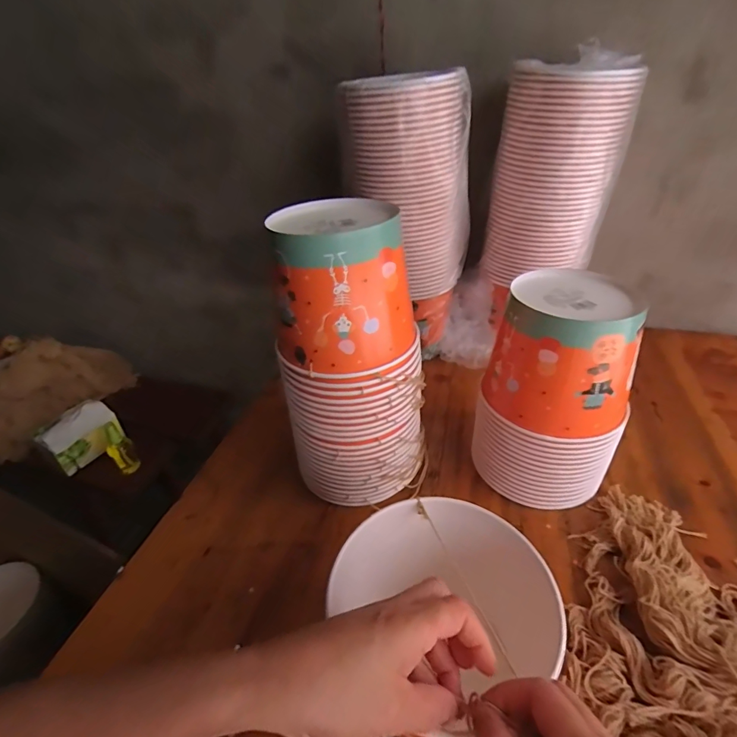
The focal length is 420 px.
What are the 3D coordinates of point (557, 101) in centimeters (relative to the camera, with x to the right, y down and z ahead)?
(24.7, -34.8, 54.7)

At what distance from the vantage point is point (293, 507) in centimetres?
52.5

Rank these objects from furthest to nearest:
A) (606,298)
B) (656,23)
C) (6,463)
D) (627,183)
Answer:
(6,463) > (627,183) > (656,23) > (606,298)

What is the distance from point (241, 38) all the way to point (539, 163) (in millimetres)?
619

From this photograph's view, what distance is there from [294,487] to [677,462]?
0.501 metres

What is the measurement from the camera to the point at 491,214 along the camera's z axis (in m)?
0.685

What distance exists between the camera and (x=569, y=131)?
1.829ft

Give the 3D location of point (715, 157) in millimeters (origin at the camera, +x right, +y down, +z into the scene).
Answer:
(545, -331, 660)

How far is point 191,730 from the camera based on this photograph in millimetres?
209

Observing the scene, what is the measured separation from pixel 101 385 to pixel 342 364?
914 millimetres

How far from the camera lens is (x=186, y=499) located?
1.764 feet

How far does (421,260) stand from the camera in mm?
634

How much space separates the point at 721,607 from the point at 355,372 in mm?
419

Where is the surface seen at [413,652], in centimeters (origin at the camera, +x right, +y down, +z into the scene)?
(2.5, 15.5, 23.0)

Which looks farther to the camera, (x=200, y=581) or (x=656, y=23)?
(x=656, y=23)

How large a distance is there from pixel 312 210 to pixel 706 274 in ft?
2.354

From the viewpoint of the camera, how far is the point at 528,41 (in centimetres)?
65.4

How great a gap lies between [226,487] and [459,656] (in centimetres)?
37.4

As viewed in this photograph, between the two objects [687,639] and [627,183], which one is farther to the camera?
[627,183]

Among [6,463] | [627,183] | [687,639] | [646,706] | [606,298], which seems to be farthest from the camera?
[6,463]

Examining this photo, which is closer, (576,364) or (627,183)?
(576,364)

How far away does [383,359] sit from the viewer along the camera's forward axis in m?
0.417

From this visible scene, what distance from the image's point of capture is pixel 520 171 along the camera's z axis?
605mm
